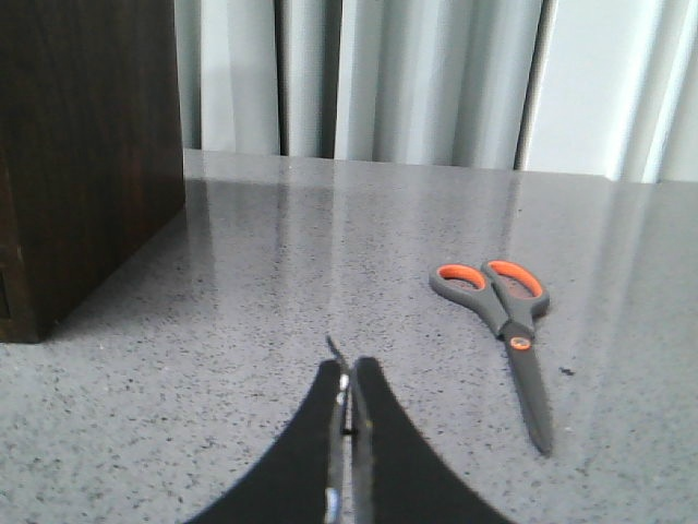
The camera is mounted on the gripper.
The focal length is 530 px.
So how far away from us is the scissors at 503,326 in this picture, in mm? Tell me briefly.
Seen from the camera, the scissors at 503,326 lies at a depth of 322 mm.

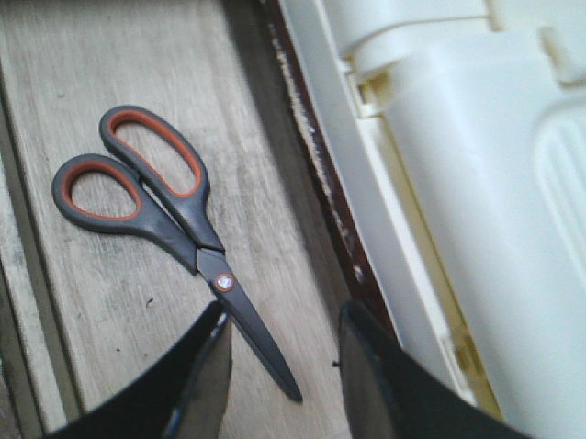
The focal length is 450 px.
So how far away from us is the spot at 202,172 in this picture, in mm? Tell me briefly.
Seen from the camera, the spot at 202,172 lies at a depth of 264 mm.

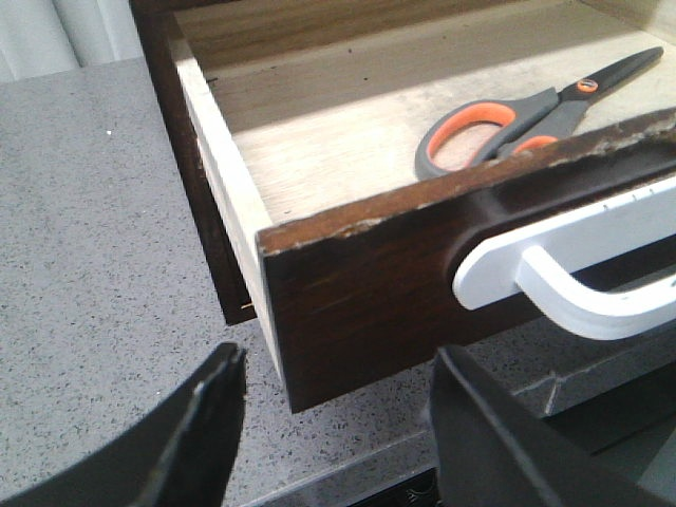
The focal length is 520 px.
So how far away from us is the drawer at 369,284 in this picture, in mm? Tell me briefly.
Seen from the camera, the drawer at 369,284 lies at a depth of 143 mm.

